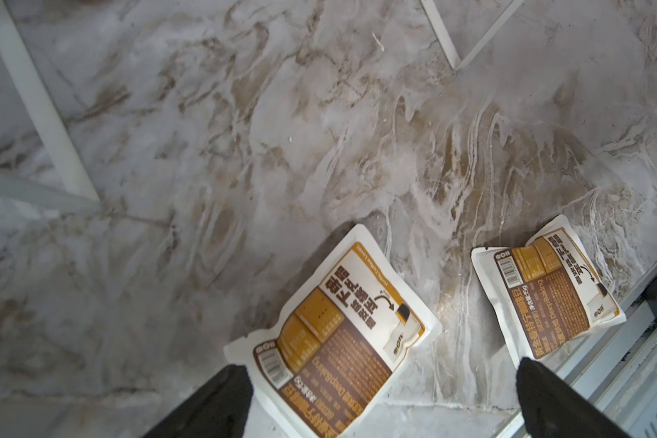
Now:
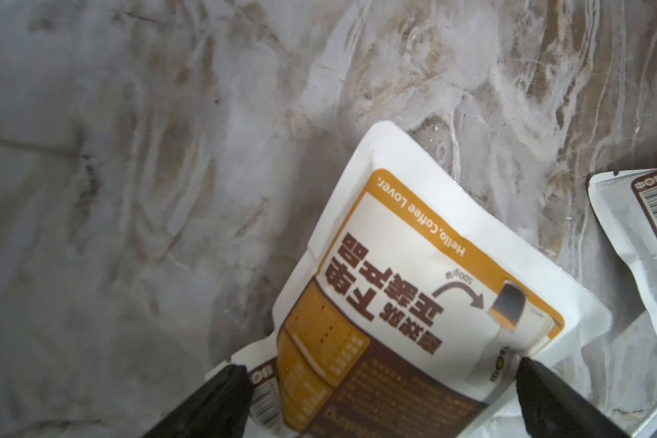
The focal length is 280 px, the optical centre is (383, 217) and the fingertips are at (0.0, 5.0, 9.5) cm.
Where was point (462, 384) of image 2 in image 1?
[381, 351]
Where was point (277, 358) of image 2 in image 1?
[279, 337]
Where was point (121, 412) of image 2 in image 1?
[168, 385]
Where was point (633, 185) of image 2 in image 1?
[494, 256]
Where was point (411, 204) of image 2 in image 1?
[368, 258]
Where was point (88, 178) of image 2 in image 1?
[172, 238]
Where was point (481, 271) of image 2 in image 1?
[393, 294]
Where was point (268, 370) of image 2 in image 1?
[271, 344]
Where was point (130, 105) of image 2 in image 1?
[202, 199]
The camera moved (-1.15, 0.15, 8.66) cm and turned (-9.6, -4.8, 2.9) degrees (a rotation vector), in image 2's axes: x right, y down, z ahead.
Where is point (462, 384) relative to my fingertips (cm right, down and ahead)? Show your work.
Match in image 1: (381, 351)
Lens distortion: small, but non-square pixels can throw off triangulation
Estimated depth: about 9.1 cm
Right of the camera: about 2.6 cm
Down from the camera: about 5.1 cm
Offset = (right, down, depth) - fingertips = (2.6, 5.1, 9.1) - (0.0, 5.0, 9.5) = (2.6, 0.1, -0.4) cm
Between the fingers? maybe
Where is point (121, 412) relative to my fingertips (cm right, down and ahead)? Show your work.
Match in image 1: (168, 385)
Lens distortion: small
Without the rotation = (168, 385) rotated by (9.6, 4.8, -2.9) degrees = (224, 328)
Disparity in x = 224 - 121 = 103 px
Pixels from centre = 224 - 383 = -159 px
Depth = (focal length * move right - pixels from centre * move ahead) / disparity = (280 * (-1.15) - (-159) * 8.66) / 103 = (-322 - (-1376.94)) / 103 = 1054.94 / 103 = 10.2 cm
Right of the camera: about -9.6 cm
Down from the camera: about 6.6 cm
Offset = (right, down, depth) - fingertips = (-9.6, 6.6, 10.2) - (0.0, 5.0, 9.5) = (-9.6, 1.6, 0.7) cm
Between the fingers? no
